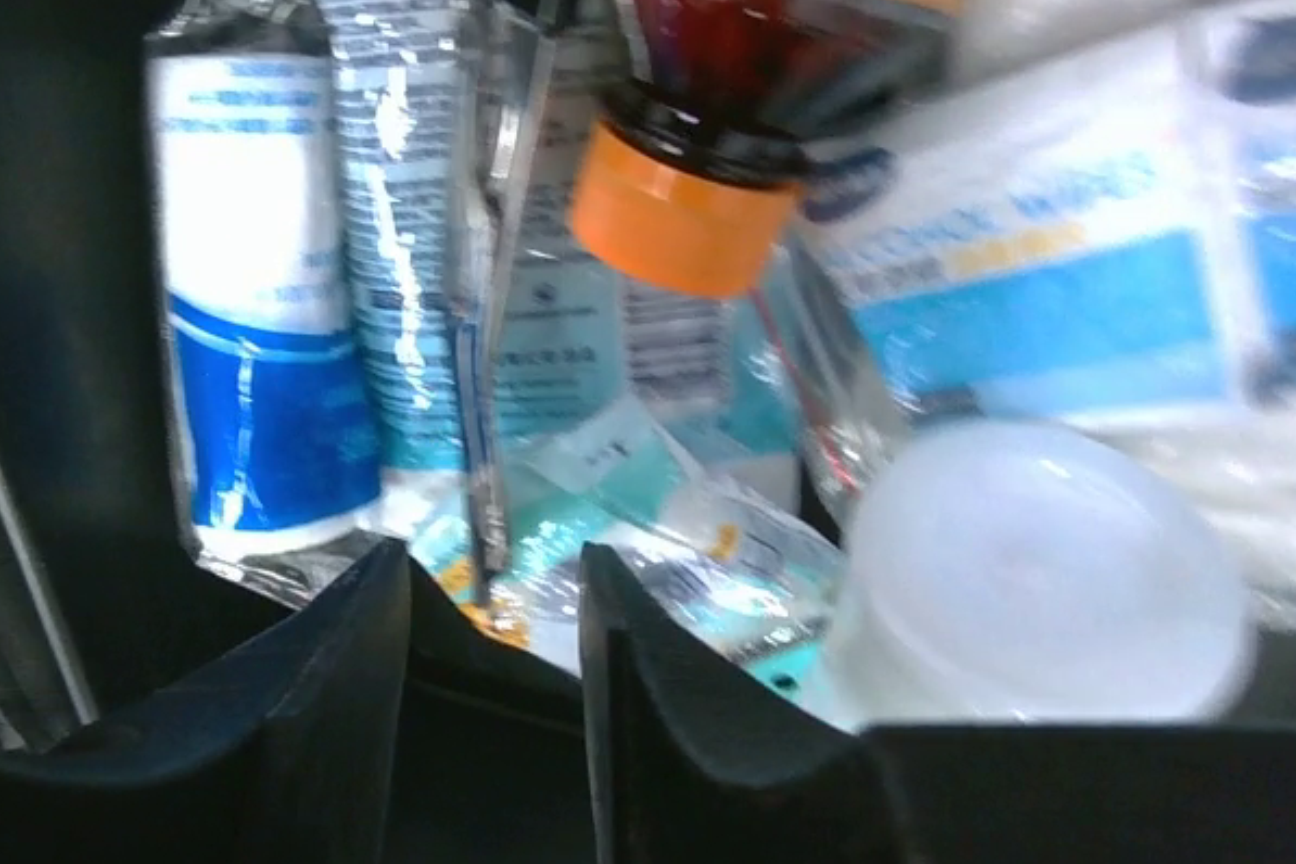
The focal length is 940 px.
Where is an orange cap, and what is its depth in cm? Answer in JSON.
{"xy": [676, 226], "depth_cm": 11.9}
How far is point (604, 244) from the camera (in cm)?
12.7
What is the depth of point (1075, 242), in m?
0.113
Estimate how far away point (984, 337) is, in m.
0.125
